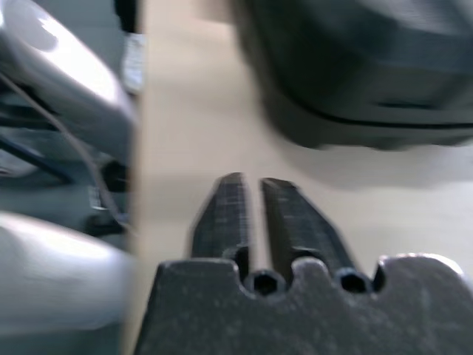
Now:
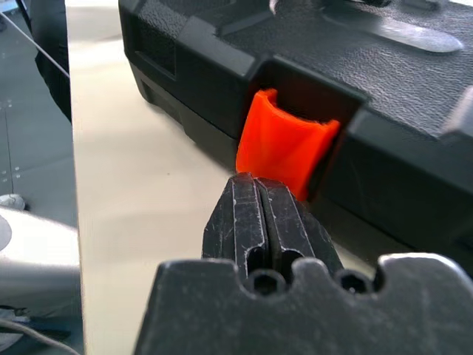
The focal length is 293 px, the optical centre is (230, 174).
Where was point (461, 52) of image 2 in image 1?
out of view
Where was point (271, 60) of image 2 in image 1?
out of view
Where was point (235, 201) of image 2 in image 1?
on the gripper
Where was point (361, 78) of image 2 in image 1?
out of view
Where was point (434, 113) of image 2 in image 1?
out of view
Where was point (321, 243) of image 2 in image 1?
on the gripper
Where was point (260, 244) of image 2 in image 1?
on the gripper
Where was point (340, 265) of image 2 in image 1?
on the gripper
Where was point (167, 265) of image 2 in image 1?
on the gripper
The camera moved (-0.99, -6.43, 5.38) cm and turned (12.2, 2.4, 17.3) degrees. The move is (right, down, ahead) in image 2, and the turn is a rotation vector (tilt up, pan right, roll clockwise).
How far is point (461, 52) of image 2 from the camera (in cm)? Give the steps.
In image 1: out of view, so can't triangulate
Estimated depth ≈ 11.8 cm
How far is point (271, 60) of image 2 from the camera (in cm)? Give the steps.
In image 1: out of view, so can't triangulate
Estimated depth ≈ 10.6 cm
